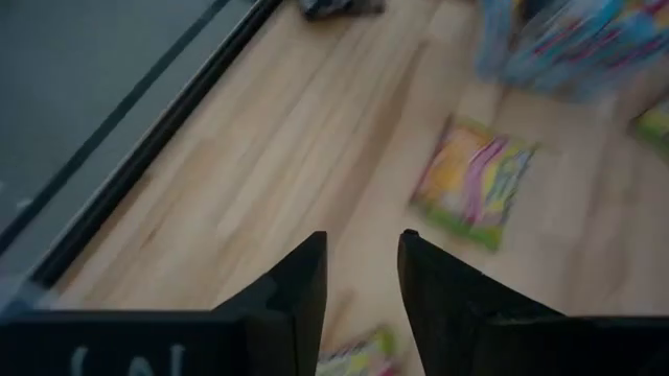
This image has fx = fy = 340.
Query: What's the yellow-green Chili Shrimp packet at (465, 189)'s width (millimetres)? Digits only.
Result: 97
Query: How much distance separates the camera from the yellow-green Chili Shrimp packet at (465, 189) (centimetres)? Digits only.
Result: 37.3
